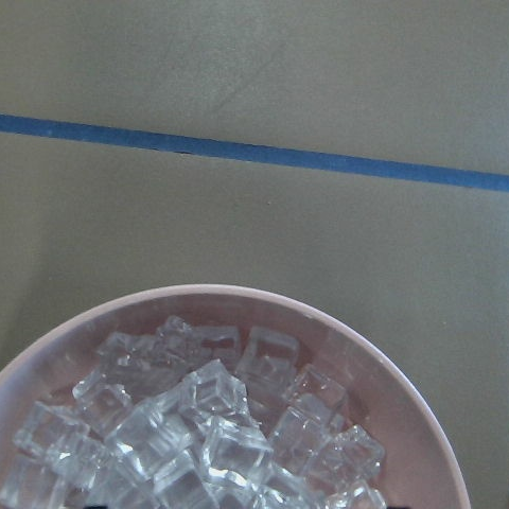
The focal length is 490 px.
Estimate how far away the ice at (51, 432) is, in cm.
21.1
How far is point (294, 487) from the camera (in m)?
0.219
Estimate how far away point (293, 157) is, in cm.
29.0
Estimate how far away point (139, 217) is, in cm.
28.3
